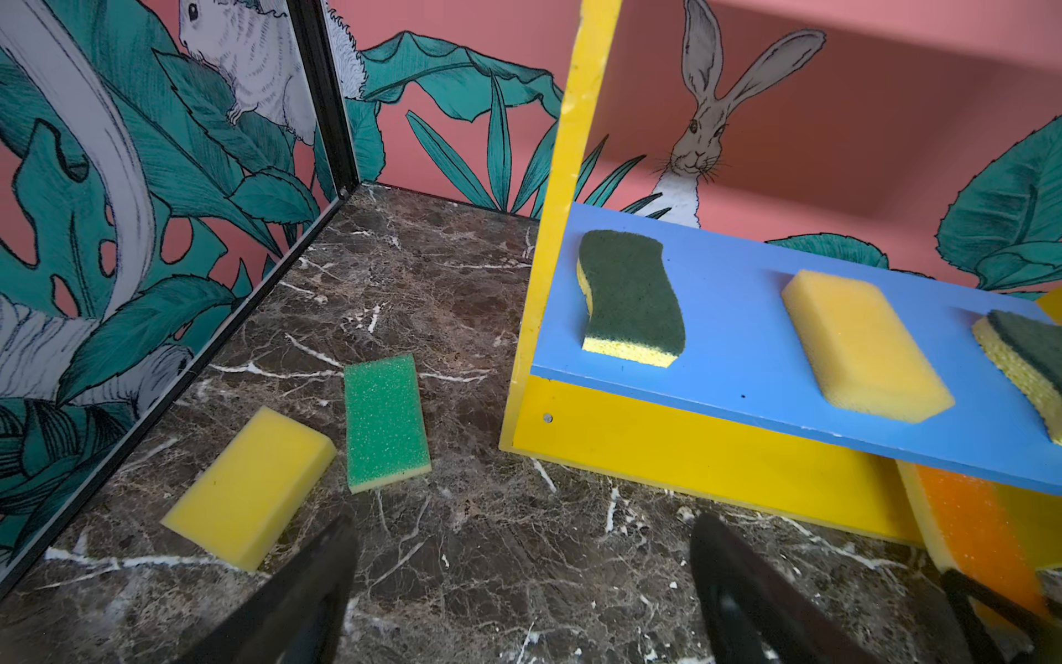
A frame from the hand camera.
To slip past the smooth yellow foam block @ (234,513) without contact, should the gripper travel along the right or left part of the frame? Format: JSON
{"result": "right"}
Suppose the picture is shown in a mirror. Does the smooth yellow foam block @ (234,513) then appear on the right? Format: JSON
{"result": "yes"}
